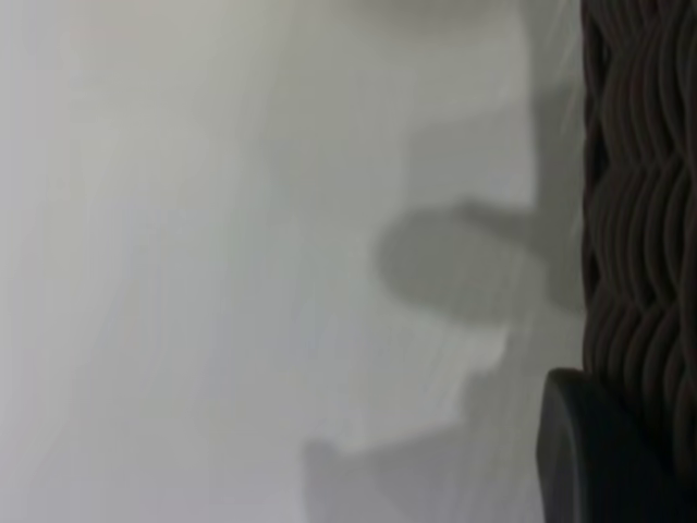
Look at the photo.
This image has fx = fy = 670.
The depth of the spot at (8, 308) is 21.0 cm.
The depth of the spot at (20, 320) is 20.9 cm.
The depth of the spot at (278, 414) is 19.3 cm.
The depth of the spot at (86, 326) is 20.5 cm.
